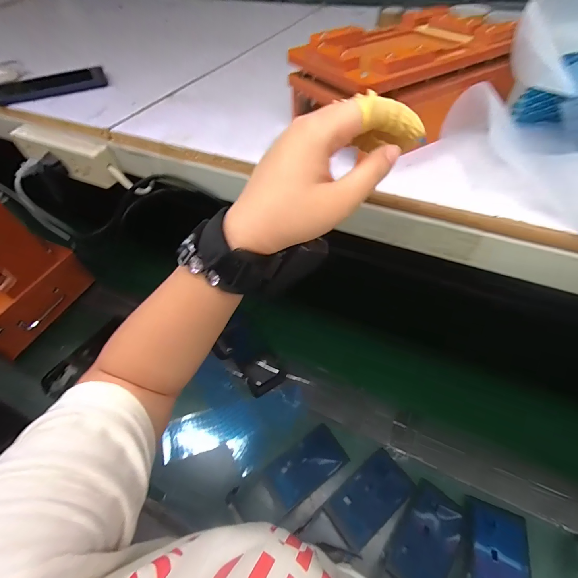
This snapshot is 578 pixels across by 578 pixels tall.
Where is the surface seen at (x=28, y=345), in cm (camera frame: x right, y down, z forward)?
(-61.4, 13.4, 72.9)

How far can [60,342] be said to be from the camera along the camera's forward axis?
2.541 feet

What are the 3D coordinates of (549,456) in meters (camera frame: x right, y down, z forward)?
(0.438, 0.282, 0.531)

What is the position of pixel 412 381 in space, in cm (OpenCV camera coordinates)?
(25.1, 18.7, 63.5)

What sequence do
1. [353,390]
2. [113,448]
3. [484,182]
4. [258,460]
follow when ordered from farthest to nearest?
[353,390] > [258,460] > [484,182] > [113,448]

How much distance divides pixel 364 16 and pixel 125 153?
2.478ft

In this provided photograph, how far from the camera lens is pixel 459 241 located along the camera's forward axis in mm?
298

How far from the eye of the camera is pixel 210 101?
488 millimetres

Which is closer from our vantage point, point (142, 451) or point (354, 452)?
point (142, 451)

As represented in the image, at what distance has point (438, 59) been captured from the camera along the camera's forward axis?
0.295m

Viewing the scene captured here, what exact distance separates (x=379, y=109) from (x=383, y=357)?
1.841ft

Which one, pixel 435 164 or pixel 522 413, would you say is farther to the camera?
pixel 522 413

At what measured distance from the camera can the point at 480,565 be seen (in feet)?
1.512

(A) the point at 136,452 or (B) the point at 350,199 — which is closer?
(B) the point at 350,199

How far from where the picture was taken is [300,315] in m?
0.665

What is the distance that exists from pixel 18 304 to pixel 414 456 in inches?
33.65

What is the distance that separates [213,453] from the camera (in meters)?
0.587

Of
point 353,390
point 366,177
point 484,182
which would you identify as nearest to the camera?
point 366,177

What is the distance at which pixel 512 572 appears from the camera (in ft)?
1.488

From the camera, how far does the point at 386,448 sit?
1.880 ft

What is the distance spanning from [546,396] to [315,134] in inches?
24.38

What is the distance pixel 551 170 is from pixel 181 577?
15.14 inches

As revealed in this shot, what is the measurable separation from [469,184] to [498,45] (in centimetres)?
14.7
